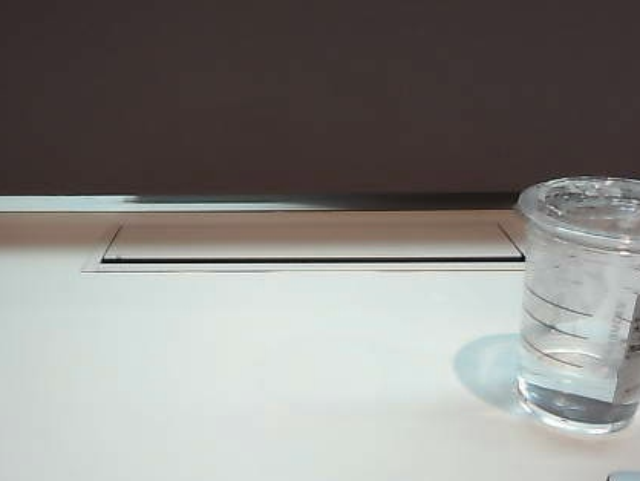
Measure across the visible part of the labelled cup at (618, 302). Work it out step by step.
Actual size: about 14.2 cm
Edges: (618, 178), (618, 429)
Size in the image = 429 - 178 = 251 px
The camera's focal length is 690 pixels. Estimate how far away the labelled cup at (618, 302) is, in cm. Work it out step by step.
Depth = focal length * actual size / size in the image = 690 * 14.2 / 251 = 39.0 cm
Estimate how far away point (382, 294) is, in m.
0.570
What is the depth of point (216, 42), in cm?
67.0
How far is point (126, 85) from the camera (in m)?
0.696
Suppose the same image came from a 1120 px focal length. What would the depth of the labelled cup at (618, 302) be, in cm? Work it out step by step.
Depth = focal length * actual size / size in the image = 1120 * 14.2 / 251 = 63.4 cm
